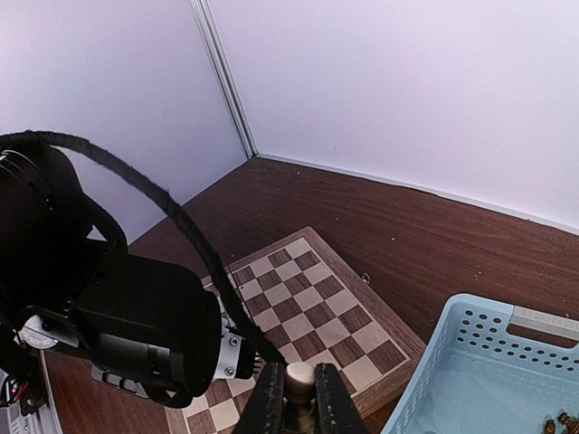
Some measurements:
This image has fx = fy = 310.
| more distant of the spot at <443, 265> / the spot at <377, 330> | The spot at <443, 265> |
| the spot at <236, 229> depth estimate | 0.579 m |
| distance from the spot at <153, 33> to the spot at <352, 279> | 0.692 m |
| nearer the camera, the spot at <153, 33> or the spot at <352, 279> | The spot at <352, 279> |
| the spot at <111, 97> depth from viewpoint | 0.572 m |
